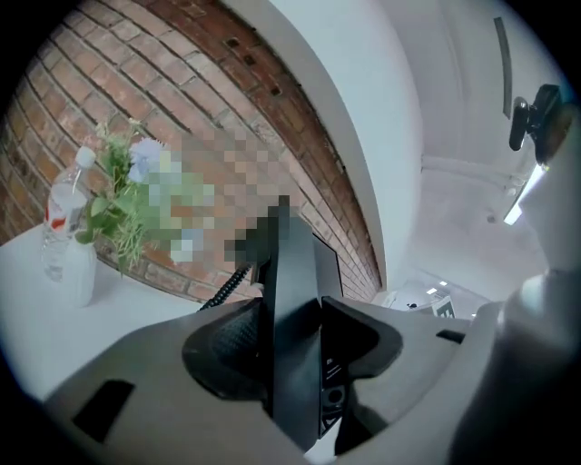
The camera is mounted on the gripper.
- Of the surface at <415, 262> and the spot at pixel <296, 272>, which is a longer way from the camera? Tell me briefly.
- The surface at <415, 262>, it's more distant.
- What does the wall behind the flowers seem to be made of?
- It seems to be made of brick.
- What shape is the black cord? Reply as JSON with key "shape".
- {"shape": "coiled"}
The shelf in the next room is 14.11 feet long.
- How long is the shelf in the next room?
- 14.11 feet
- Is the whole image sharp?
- No, part is pixelated
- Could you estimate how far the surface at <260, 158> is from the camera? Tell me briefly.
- It's about 345 mm away.
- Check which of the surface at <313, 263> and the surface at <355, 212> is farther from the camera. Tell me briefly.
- The surface at <355, 212> is the farther one.
